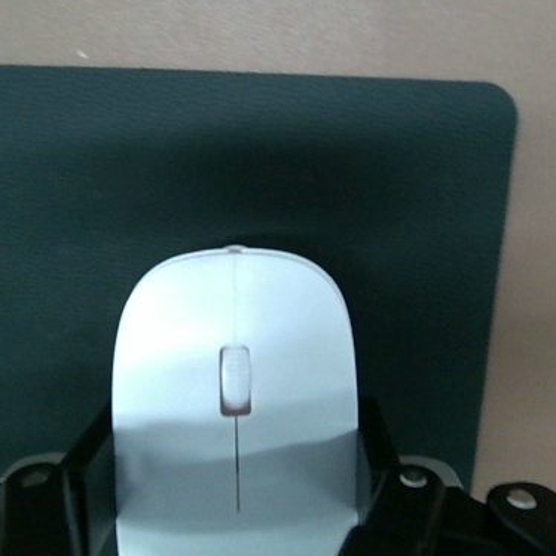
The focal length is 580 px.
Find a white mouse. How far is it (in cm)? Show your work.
Position in the image: (235, 415)
Opposite edges: (112, 401), (356, 401)
Size in pixels = 356 - 112 = 244 px
Actual size: about 5.9 cm
Distance = focal length * actual size / size in pixels = 580 * 5.9 / 244 = 14.0 cm
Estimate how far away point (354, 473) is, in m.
0.142
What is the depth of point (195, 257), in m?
0.141
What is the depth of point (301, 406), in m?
0.141
